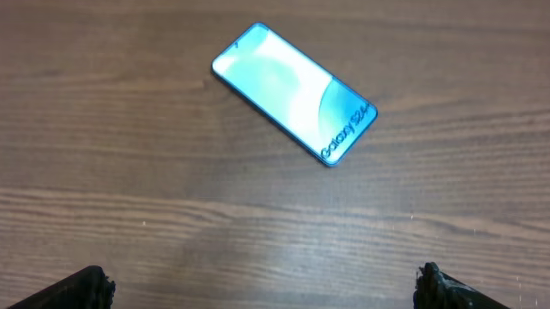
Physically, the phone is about 158 mm in length.
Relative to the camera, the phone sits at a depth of 311 mm.
